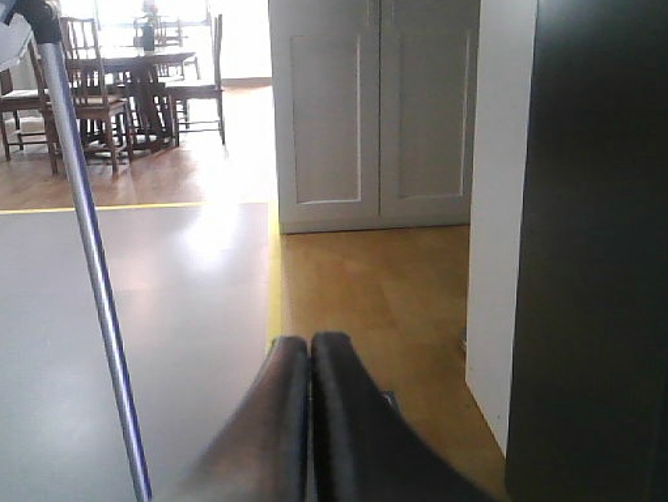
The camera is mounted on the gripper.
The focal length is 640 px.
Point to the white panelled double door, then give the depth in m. (374, 75), 2.56 m
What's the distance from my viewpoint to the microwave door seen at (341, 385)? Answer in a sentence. I can't spot any microwave door.
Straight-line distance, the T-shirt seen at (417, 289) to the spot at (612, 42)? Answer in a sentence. No T-shirt in view, so I can't say.
